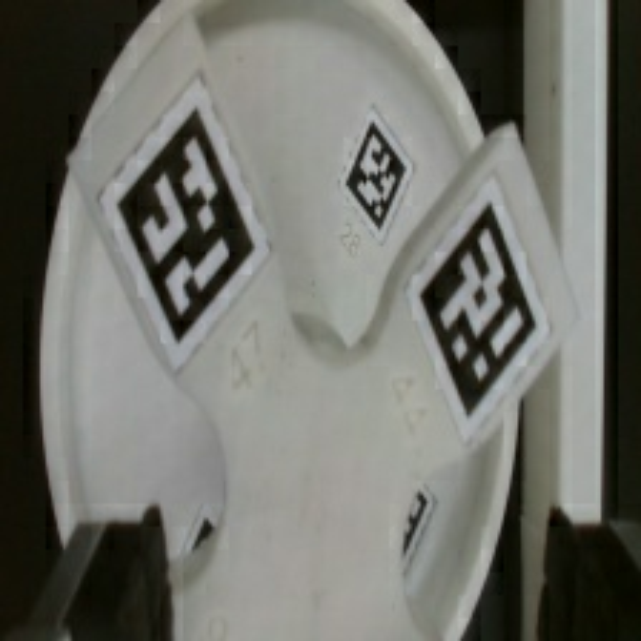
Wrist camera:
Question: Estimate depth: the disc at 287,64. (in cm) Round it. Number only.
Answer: 20

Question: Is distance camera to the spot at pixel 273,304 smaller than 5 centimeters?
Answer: No

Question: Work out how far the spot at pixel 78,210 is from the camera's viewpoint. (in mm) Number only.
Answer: 182

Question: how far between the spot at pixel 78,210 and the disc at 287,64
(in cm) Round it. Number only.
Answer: 9

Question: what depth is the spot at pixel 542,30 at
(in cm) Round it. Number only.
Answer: 20

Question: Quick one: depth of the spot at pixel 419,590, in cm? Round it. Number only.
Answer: 22

